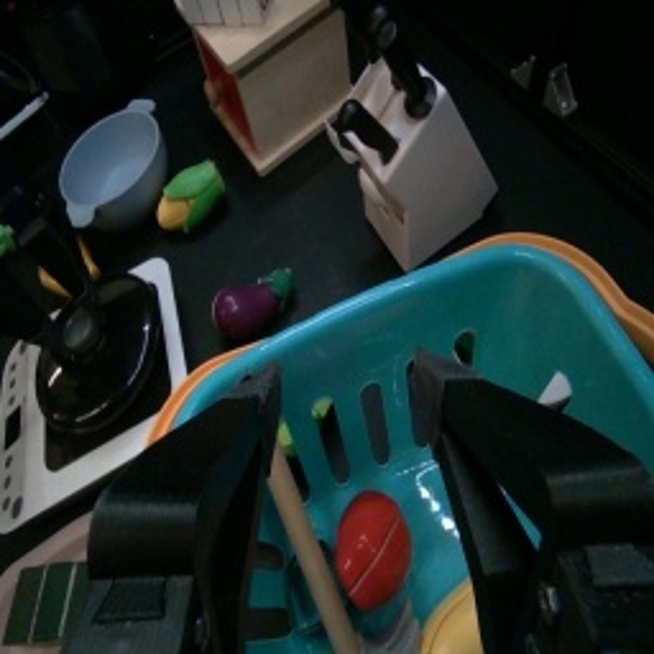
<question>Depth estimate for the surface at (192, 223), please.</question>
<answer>About 47.2cm.</answer>
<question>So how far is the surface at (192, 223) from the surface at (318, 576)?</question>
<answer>approx 34.9cm</answer>
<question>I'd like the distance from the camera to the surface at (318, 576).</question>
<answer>About 23.0cm.</answer>
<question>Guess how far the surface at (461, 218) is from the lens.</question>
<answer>39.2cm.</answer>
